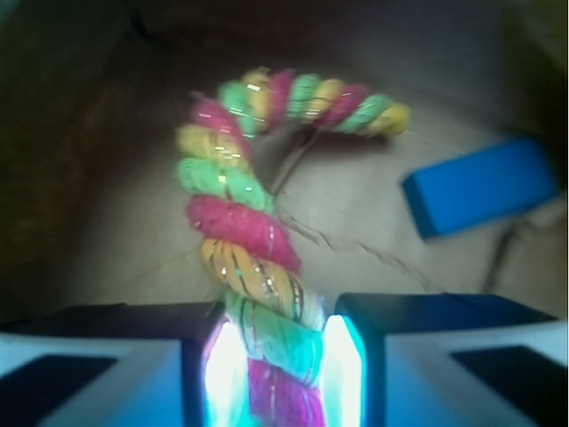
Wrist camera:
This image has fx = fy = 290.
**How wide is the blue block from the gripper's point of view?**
Approx. 28 mm

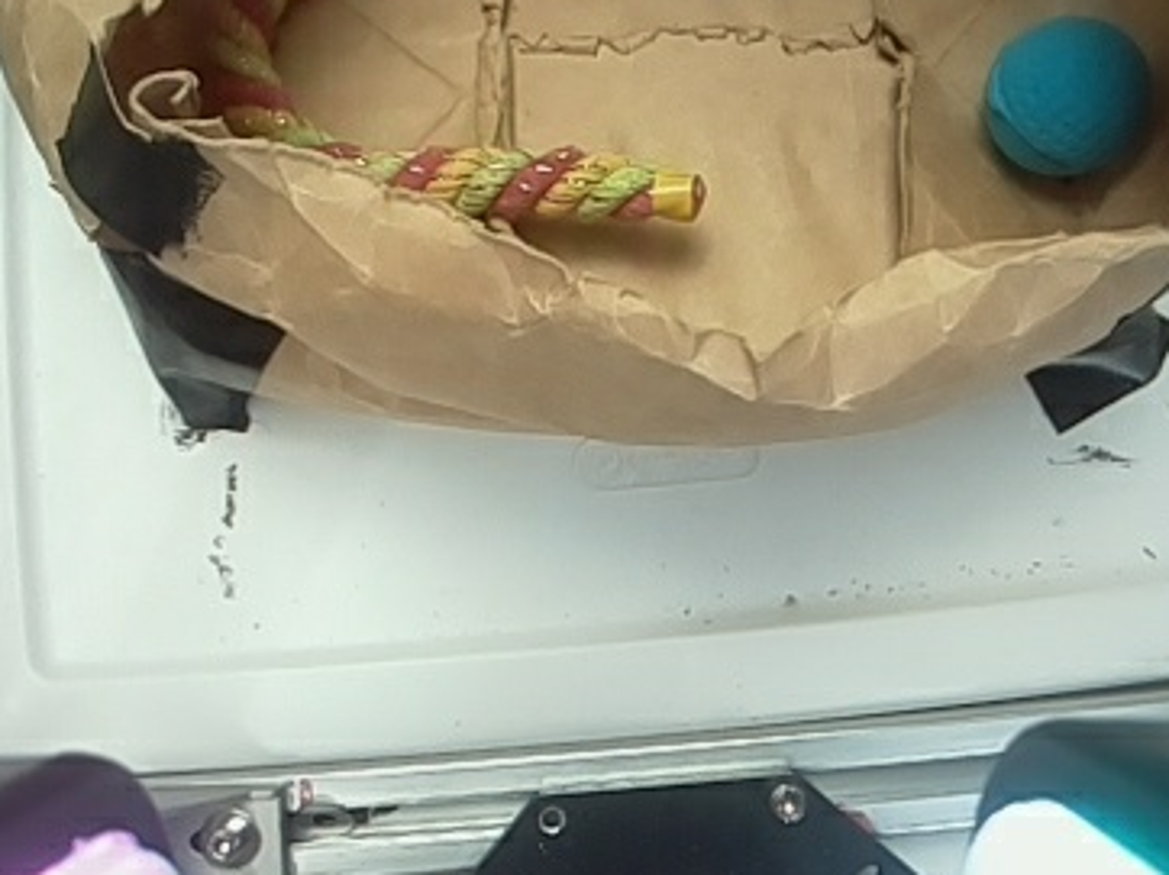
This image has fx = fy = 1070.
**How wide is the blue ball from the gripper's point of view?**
Approx. 39 mm

